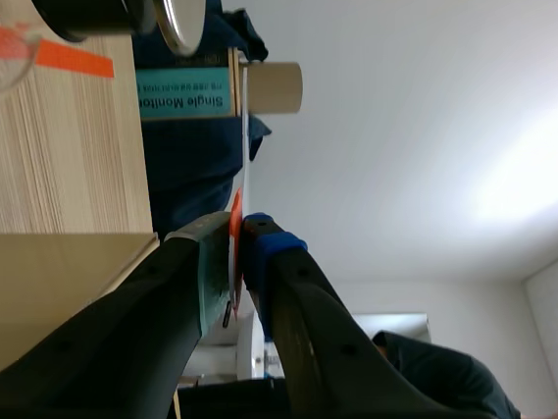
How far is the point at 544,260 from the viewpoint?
2193 millimetres

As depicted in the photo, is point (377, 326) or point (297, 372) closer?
point (297, 372)

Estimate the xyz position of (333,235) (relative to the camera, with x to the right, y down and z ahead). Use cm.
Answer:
(28.4, 13.3, 199.0)

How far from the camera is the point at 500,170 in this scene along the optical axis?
4.801 ft

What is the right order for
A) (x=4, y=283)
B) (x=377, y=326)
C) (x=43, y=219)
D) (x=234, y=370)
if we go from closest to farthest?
(x=4, y=283), (x=43, y=219), (x=234, y=370), (x=377, y=326)

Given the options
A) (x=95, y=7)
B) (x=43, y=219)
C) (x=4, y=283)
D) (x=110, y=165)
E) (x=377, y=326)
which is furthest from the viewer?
(x=377, y=326)

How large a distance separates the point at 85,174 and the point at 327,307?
32.4 cm

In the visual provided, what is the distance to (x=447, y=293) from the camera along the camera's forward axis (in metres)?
2.525

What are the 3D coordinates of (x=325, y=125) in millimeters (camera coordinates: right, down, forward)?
(153, -279, 1278)

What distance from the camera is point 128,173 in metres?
0.432

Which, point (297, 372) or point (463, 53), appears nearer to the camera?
point (297, 372)

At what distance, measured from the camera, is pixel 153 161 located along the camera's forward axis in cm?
53.7

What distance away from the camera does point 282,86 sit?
58.5cm

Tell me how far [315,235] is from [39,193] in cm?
176.3

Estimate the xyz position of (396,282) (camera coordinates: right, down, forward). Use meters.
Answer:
(0.797, 0.492, 2.591)

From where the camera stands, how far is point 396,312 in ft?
8.244

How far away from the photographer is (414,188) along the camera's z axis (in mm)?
1602

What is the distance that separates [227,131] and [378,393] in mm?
519

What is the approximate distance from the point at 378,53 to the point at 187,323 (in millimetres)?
1073

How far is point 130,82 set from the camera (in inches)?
17.50

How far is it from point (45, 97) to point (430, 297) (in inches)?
103.17

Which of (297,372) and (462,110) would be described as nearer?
(297,372)

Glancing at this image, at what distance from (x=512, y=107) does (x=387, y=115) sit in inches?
14.81
